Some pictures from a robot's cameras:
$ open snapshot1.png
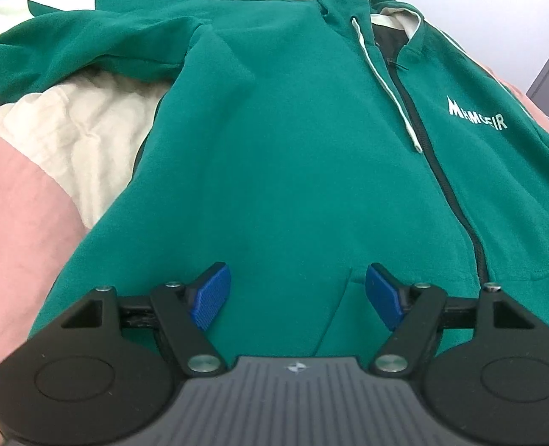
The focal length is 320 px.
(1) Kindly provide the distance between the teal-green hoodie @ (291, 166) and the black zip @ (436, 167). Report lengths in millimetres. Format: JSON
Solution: {"value_mm": 163}
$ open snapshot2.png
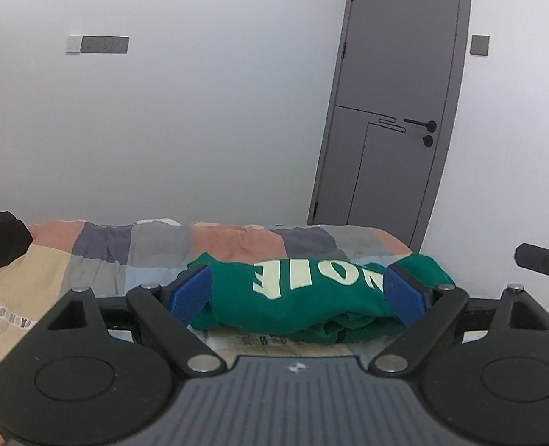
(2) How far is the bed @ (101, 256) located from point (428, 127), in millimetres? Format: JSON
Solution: {"value_mm": 1393}
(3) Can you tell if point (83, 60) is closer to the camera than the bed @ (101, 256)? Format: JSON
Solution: {"value": false}
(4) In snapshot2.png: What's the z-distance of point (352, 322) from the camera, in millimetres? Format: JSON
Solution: {"value_mm": 517}
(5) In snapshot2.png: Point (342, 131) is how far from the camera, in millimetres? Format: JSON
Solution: {"value_mm": 1859}
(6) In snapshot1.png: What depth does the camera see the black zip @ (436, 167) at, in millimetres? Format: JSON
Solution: {"value_mm": 290}
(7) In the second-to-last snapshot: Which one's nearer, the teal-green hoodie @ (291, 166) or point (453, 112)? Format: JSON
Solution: {"value": "teal-green hoodie @ (291, 166)"}
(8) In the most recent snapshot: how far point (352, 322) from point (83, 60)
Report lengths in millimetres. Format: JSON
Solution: {"value_mm": 1660}
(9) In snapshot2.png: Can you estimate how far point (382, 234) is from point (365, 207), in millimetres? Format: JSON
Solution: {"value_mm": 703}
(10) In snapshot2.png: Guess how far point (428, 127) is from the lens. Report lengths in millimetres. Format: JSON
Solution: {"value_mm": 1304}
